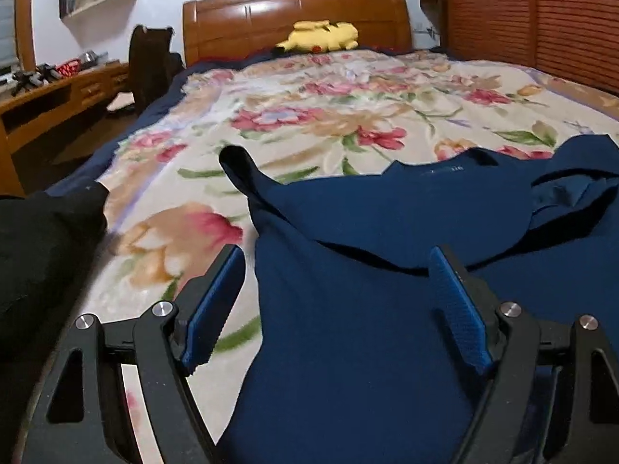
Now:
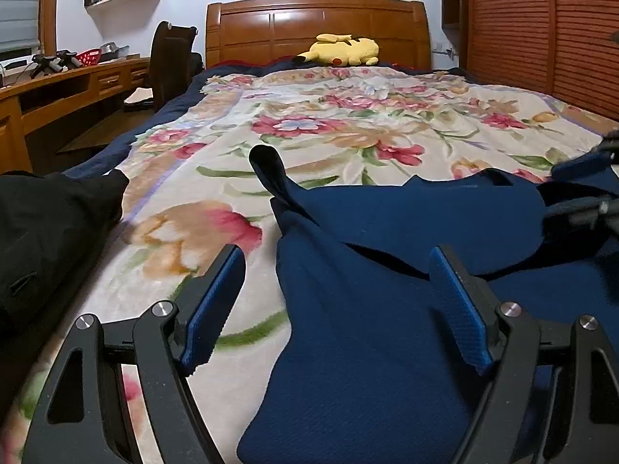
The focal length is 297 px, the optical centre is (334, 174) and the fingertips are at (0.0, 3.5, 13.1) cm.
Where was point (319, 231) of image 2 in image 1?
[292, 230]
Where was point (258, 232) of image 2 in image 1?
[239, 232]
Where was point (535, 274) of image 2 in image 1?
[523, 260]
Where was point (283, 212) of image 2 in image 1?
[257, 213]
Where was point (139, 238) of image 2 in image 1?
[125, 248]
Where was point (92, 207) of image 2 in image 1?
[75, 223]
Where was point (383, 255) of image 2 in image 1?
[358, 252]
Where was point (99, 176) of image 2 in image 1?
[82, 190]
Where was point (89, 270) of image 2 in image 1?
[80, 285]
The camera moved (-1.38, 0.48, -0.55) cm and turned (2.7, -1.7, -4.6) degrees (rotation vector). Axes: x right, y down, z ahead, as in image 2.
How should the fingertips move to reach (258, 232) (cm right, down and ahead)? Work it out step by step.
Same point in image 1: (239, 232)
Lens distortion: too large to triangulate
Depth ~ 25.9 cm
Right of the camera ~ -6.9 cm
Down from the camera ~ 5.2 cm
Offset = (right, down, depth) - fingertips = (-6.9, 5.2, 25.9) - (0.0, 3.5, 13.1) = (-6.9, 1.7, 12.8) cm
Between the fingers? no
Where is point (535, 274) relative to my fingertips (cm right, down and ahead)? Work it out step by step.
Same point in image 1: (523, 260)
Lens distortion: too large to triangulate
Depth ~ 17.1 cm
Right of the camera ~ 14.6 cm
Down from the camera ~ 7.3 cm
Offset = (right, down, depth) - fingertips = (14.6, 7.3, 17.1) - (0.0, 3.5, 13.1) = (14.6, 3.8, 4.0) cm
Between the fingers? no
